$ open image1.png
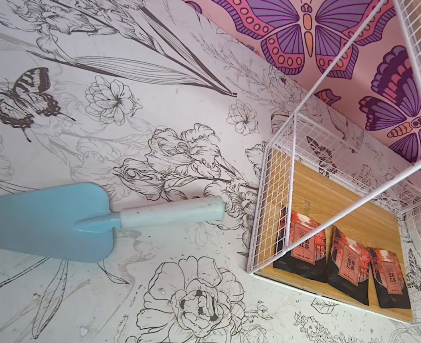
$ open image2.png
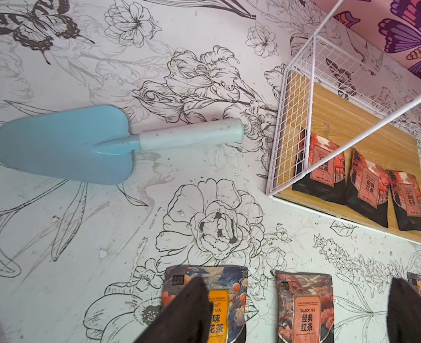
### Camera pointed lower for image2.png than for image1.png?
Yes.

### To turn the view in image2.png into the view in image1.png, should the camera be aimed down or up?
Up.

